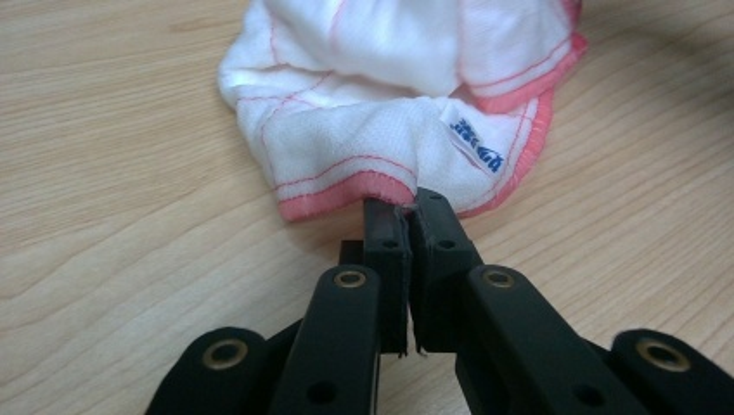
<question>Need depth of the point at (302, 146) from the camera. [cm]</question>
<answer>approximately 10.9 cm</answer>
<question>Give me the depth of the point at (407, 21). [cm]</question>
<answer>approximately 14.1 cm</answer>
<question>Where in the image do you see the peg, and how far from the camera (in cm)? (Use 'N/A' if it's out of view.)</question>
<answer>N/A</answer>
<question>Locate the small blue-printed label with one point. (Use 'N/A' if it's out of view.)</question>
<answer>(475, 142)</answer>
